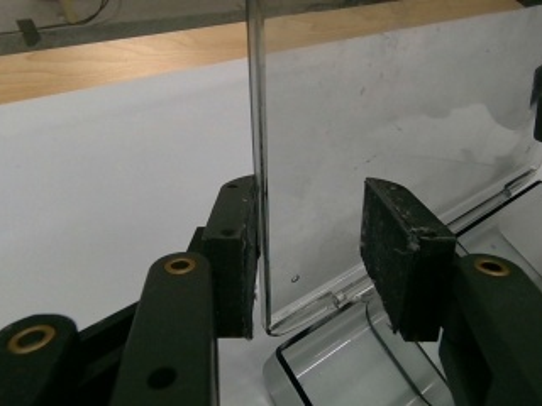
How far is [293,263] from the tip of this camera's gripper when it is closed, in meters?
0.017

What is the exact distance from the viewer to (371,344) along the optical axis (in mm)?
177

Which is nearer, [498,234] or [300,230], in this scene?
[300,230]

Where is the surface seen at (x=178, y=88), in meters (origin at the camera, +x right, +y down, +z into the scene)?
(-0.063, -0.078, 0.251)

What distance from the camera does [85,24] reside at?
4.259 feet

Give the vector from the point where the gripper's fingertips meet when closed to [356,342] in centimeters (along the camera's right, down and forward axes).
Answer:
(3.0, 6.5, 6.4)

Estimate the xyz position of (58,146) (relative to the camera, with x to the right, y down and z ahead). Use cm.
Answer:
(-12.1, -3.2, 20.9)

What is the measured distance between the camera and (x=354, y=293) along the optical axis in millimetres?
139

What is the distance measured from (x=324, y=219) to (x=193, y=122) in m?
0.153

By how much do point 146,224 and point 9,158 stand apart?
8.5 cm

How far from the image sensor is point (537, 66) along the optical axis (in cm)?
15.5

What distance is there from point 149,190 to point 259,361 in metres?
0.107

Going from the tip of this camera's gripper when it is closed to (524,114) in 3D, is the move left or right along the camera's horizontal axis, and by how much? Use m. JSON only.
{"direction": "right", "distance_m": 0.108}

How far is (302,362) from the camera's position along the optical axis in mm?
165

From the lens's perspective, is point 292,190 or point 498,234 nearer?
point 292,190

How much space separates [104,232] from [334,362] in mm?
129

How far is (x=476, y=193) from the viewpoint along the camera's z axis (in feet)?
0.601

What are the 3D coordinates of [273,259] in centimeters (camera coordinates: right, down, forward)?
(0.1, 1.6, 10.5)

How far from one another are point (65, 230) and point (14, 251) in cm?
2.3

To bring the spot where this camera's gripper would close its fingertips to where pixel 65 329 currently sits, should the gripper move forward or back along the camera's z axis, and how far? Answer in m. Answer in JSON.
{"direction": "back", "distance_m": 0.053}

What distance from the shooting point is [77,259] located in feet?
0.578

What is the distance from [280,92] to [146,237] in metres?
0.133

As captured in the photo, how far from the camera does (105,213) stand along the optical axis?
0.192 m

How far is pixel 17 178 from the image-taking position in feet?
0.635

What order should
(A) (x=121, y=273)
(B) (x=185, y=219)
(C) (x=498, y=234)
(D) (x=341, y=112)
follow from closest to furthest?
1. (D) (x=341, y=112)
2. (A) (x=121, y=273)
3. (B) (x=185, y=219)
4. (C) (x=498, y=234)

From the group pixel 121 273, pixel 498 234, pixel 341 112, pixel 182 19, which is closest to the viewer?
pixel 341 112

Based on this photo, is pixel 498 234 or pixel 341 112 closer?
pixel 341 112
